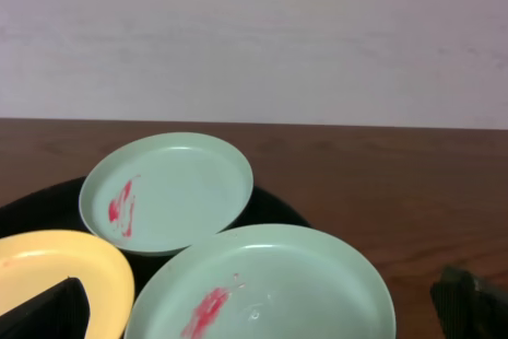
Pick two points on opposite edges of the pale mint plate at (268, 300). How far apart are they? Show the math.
True span ≈ 18.6 cm
Edge pixels: (139, 296), (390, 296)
Span in pixels = 390 − 139 = 251 px
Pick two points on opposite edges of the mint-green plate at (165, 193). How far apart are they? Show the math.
True span ≈ 17.6 cm
Edge pixels: (86, 226), (245, 157)
Span in pixels = √((245 − 86)² + (226 − 157)²) = 173 px
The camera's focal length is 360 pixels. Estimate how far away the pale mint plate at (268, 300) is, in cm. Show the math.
Distance from the camera = focal length × true span / span in pixels = 360 × 18.6 / 251 = 26.7 cm
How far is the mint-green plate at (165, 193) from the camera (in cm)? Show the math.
Distance from the camera = focal length × true span / span in pixels = 360 × 17.6 / 173 = 36.6 cm
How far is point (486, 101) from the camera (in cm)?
59.0
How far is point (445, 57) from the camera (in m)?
0.555
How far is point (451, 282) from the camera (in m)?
0.088
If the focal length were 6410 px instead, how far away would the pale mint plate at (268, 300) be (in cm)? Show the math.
Distance from the camera = focal length × true span / span in pixels = 6410 × 18.6 / 251 = 475.0 cm
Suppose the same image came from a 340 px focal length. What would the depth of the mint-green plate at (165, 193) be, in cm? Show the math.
Distance from the camera = focal length × true span / span in pixels = 340 × 17.6 / 173 = 34.6 cm
